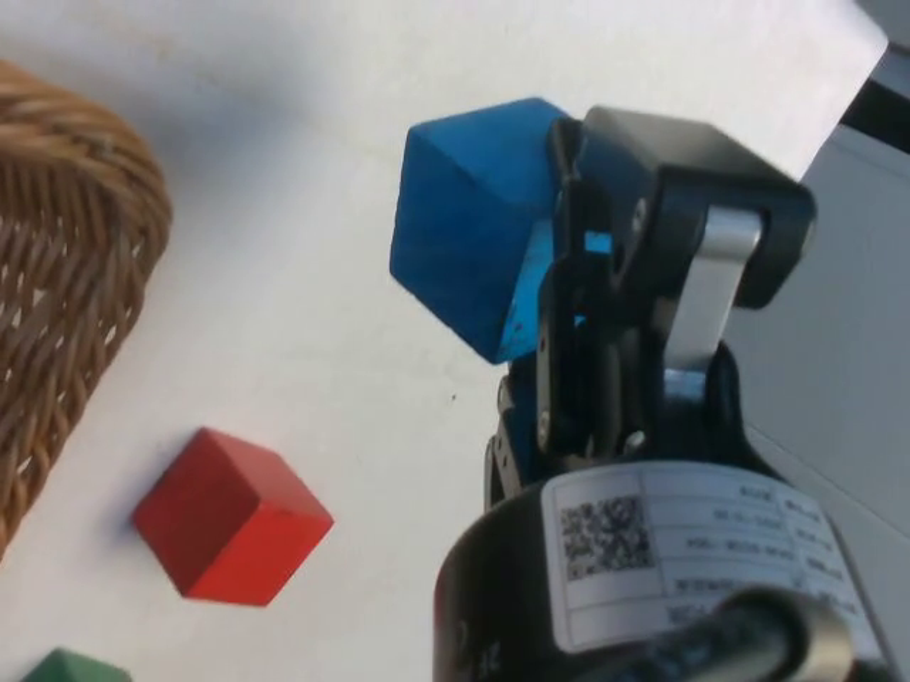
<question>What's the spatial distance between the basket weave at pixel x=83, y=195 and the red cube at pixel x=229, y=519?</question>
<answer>Roughly 0.158 m in a straight line.</answer>
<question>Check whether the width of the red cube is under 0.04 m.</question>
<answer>no</answer>
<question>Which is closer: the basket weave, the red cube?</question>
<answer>It's the basket weave.</answer>
